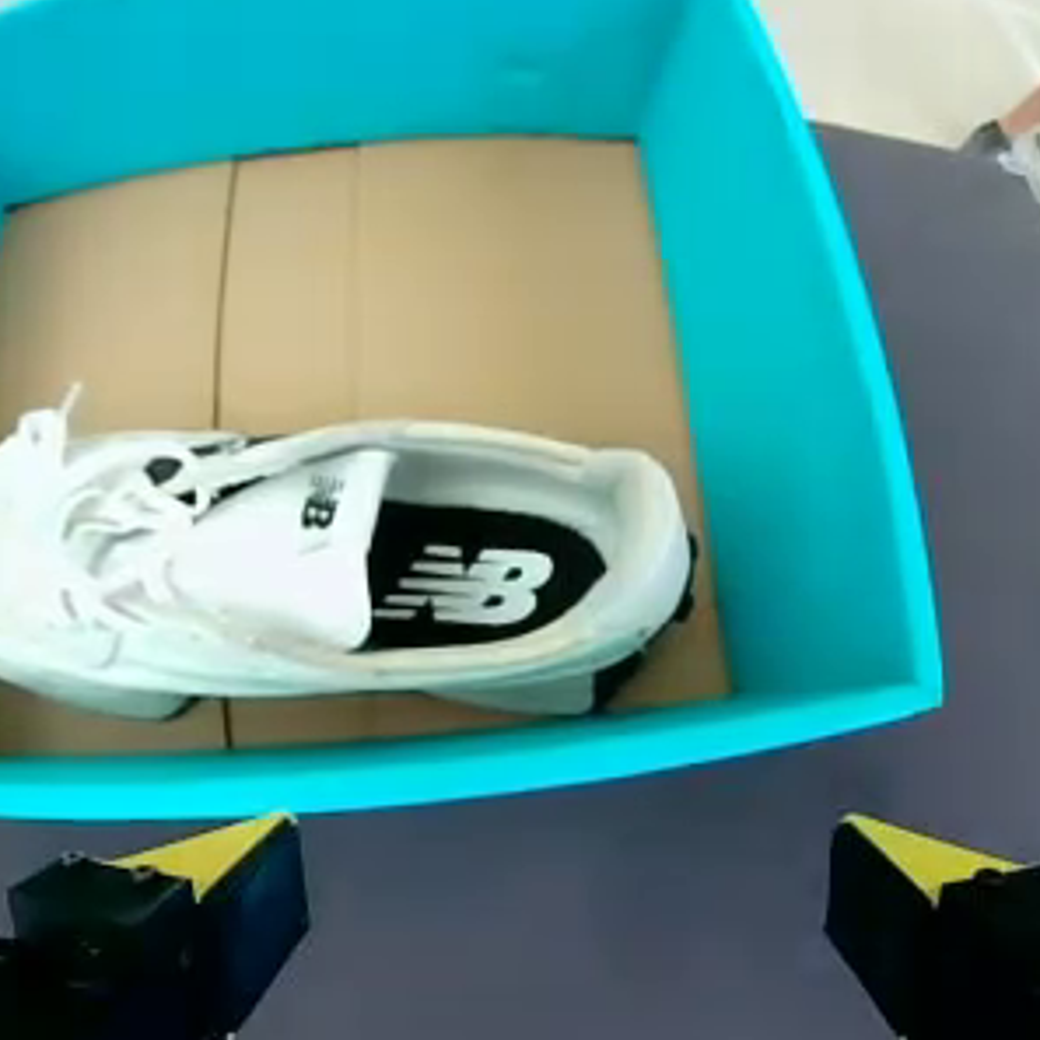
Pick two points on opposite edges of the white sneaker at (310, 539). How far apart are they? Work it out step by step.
True span ≈ 7.2 cm
Edge pixels: (296, 695), (320, 433)
Span in the image = √((320 − 296)² + (695 − 433)²) = 263 px
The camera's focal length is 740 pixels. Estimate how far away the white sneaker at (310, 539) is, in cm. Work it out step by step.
Depth = focal length × true span / span in the image = 740 × 7.2 / 263 = 20.3 cm
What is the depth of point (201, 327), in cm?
29.4
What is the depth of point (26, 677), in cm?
20.6
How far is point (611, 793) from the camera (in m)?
0.293
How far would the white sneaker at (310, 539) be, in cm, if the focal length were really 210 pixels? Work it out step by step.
Depth = focal length × true span / span in the image = 210 × 7.2 / 263 = 5.7 cm
